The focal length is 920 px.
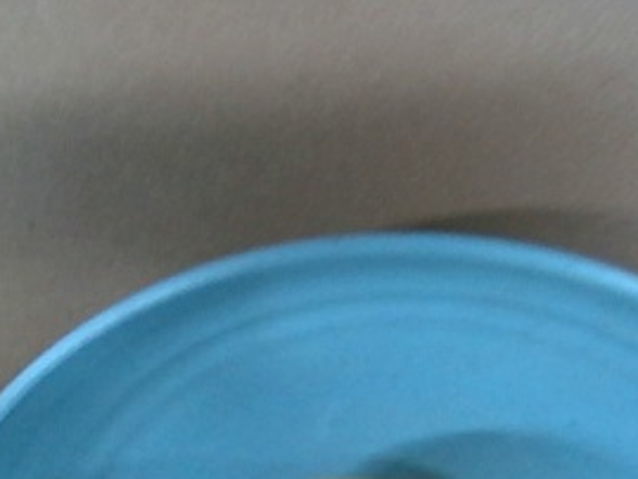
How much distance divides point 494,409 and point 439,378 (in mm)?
11

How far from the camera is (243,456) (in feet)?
0.559

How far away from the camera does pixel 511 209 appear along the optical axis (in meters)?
0.158

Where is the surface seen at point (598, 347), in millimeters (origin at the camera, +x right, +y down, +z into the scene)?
(47, 18, 151)

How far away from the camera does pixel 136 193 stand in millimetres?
172

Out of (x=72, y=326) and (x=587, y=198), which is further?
(x=72, y=326)

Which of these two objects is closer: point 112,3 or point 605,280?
point 605,280

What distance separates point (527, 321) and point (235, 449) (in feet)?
0.195

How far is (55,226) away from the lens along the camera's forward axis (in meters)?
0.177

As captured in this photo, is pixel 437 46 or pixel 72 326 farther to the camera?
pixel 72 326

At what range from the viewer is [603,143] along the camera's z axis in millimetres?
153

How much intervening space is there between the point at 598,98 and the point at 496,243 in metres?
0.030

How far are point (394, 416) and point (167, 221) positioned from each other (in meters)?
0.055

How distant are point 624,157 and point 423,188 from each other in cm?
3.5

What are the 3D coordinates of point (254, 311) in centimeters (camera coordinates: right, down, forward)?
(-1.1, 1.3, 16.3)

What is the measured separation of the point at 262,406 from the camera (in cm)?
16.8

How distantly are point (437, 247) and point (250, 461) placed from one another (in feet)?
0.181

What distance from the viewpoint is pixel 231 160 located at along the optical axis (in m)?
0.167

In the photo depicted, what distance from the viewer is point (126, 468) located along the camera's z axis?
174mm

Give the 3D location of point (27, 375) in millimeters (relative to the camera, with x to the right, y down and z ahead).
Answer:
(-51, 24, 166)

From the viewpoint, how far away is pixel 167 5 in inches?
6.48
